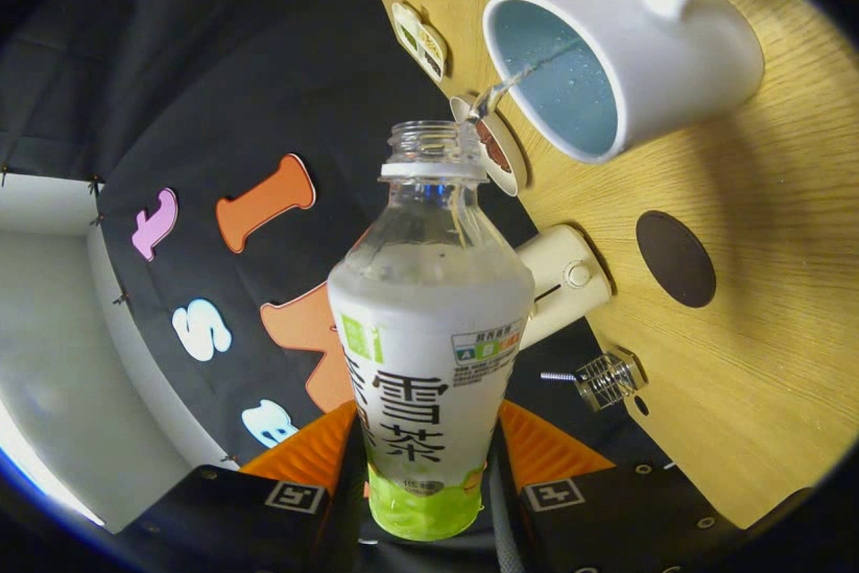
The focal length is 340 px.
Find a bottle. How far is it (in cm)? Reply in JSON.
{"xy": [430, 286], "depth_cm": 7.7}
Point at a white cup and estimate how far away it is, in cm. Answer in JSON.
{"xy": [643, 98], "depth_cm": 6.7}
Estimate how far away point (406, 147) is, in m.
0.089
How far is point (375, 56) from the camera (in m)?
0.659
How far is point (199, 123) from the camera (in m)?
0.749
